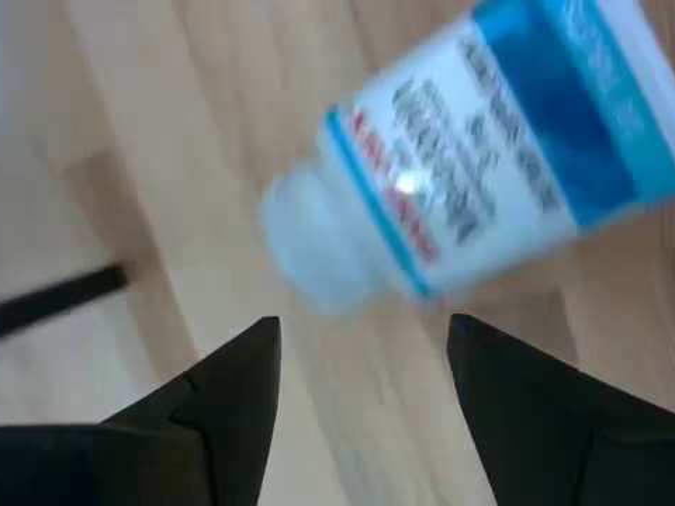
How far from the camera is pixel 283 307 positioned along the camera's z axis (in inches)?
6.26

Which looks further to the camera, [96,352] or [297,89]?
[96,352]

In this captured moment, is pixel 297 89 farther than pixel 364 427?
No

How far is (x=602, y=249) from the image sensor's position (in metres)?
0.120

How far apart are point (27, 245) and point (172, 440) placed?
19.5 centimetres

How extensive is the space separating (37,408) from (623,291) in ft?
0.871

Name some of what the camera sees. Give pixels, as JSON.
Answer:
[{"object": "blue-and-red label", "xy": [487, 156]}]

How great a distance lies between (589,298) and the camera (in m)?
0.124

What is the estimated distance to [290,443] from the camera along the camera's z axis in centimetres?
17.4

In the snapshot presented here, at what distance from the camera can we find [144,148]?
0.163 metres

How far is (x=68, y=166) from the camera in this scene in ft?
0.584

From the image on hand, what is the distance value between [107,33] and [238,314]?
0.109 m

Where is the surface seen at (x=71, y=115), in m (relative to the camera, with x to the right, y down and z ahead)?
(-0.102, -0.053, 0.171)

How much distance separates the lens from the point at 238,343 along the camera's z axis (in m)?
0.088

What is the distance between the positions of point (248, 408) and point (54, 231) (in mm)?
161

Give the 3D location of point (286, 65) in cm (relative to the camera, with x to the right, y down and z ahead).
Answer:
(-1.6, -5.6, 13.7)

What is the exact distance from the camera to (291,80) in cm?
13.7

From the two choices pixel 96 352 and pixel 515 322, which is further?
pixel 96 352
